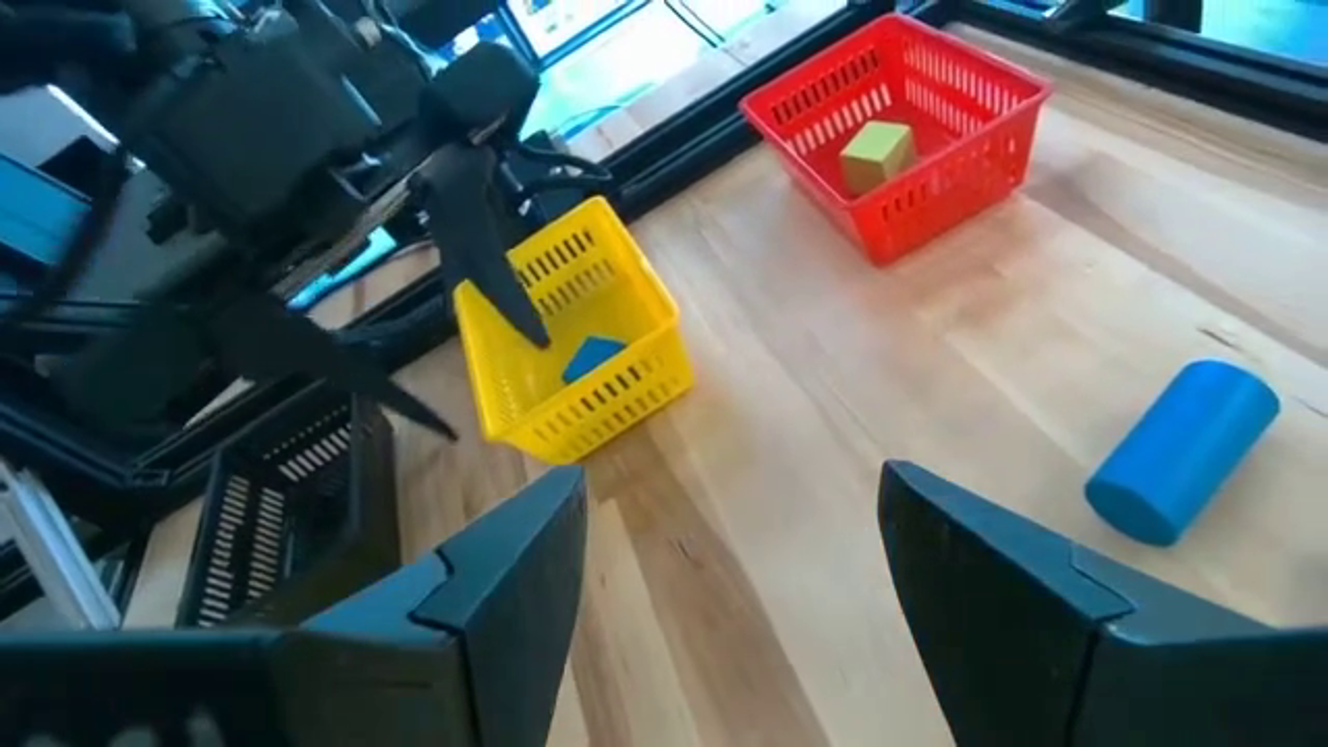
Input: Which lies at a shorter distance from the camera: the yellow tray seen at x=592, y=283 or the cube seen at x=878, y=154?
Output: cube
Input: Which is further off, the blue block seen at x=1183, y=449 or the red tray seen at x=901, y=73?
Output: red tray
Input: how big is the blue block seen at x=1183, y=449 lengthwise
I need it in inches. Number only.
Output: 2.7
